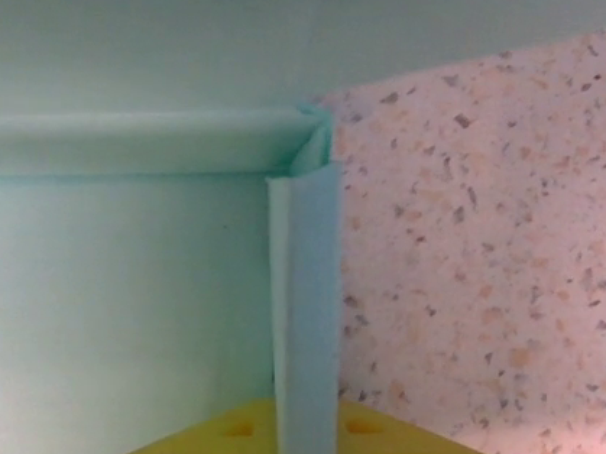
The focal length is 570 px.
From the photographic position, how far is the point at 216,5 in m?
0.094

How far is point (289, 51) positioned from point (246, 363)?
55 millimetres

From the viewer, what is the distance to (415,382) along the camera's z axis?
0.104 metres

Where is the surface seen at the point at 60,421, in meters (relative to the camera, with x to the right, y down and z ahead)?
(-0.043, 0.034, 0.100)

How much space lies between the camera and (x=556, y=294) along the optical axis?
0.106m

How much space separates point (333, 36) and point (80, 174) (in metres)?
0.050

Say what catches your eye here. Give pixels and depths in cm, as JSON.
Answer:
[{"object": "folded wall", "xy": [61, 140], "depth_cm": 9.2}, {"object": "box floor", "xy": [47, 300], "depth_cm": 9.8}]

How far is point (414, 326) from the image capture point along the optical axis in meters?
0.103

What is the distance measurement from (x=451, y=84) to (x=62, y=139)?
67 mm

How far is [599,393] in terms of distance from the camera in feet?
0.360

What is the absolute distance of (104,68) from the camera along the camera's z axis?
0.093 m

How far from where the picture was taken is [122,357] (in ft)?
0.327

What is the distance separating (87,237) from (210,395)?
0.035 m

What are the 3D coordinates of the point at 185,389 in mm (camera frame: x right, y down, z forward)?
(-21, 29, 101)

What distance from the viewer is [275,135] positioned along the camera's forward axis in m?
0.096
